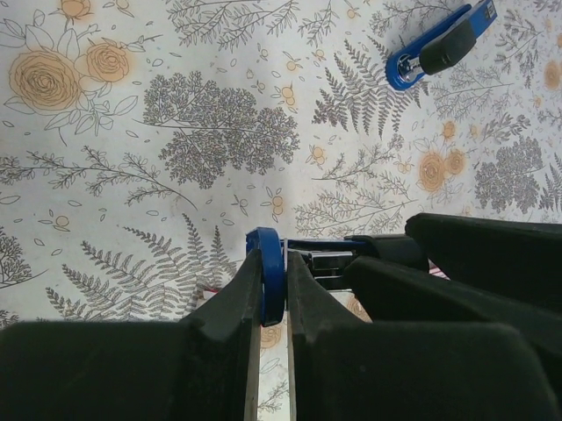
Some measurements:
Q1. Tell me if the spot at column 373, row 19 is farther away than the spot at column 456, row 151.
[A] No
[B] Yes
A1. [A] No

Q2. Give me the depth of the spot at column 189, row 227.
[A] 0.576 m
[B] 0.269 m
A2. [B] 0.269 m

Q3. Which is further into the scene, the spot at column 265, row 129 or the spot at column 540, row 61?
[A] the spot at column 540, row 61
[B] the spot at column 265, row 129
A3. [A] the spot at column 540, row 61

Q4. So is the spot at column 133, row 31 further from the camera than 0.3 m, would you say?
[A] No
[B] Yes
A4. [A] No

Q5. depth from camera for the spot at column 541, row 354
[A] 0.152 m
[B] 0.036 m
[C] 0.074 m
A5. [C] 0.074 m

